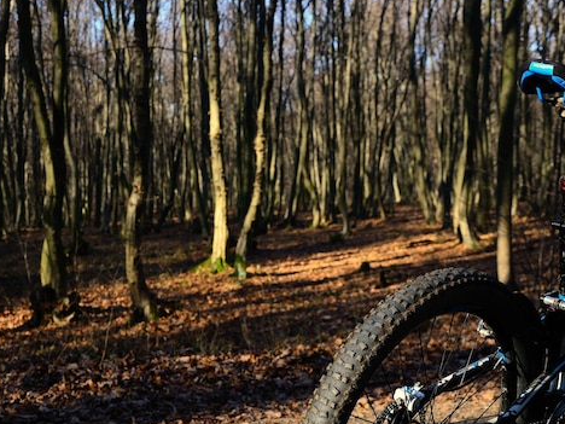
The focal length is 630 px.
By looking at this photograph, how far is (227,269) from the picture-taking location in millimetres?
14089

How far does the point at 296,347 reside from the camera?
7.77 metres

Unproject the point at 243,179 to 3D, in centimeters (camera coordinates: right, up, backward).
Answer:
(-125, 103, -2003)

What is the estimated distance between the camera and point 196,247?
19.3 m

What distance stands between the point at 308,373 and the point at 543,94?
448cm

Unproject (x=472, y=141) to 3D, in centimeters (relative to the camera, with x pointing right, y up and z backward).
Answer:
(461, 170, -1565)

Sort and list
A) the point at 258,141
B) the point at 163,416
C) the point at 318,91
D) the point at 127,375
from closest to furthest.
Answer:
the point at 163,416
the point at 127,375
the point at 258,141
the point at 318,91

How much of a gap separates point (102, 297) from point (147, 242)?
31.6 ft

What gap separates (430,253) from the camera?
15484 millimetres

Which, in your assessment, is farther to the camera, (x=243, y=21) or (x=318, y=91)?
(x=318, y=91)

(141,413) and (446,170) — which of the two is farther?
(446,170)

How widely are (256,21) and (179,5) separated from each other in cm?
949

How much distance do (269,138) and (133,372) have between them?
16666mm

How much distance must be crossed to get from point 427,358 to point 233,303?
15.7 ft

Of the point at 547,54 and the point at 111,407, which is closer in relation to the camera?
the point at 111,407

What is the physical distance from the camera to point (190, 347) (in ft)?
25.9

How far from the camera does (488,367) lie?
2.63 m

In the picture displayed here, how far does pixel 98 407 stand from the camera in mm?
5743

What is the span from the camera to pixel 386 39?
37.7m

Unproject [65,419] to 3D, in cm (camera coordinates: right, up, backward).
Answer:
(-189, -181, -542)

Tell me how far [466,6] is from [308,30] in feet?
59.7

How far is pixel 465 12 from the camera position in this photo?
14176 mm

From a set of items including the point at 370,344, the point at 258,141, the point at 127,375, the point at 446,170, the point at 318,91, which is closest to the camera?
the point at 370,344
